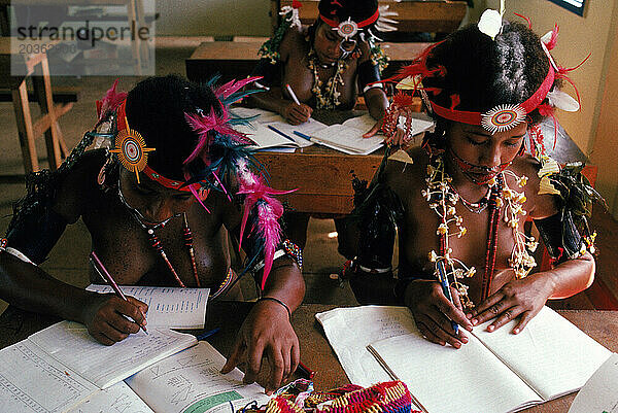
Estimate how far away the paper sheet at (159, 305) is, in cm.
131.6
